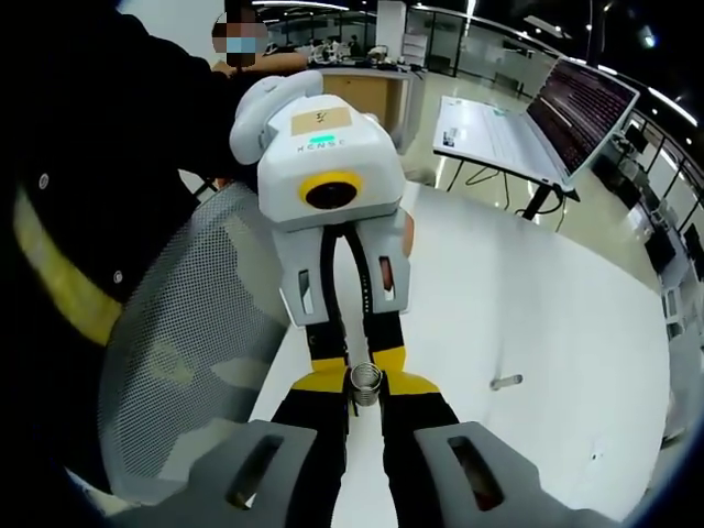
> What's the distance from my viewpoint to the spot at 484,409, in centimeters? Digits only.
23.0
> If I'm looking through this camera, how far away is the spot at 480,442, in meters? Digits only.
0.045
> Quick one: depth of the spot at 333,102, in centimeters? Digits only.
8.6
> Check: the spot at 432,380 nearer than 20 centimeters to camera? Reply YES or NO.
NO
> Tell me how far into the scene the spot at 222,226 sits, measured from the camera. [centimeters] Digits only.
22.2
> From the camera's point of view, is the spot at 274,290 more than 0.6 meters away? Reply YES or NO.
NO
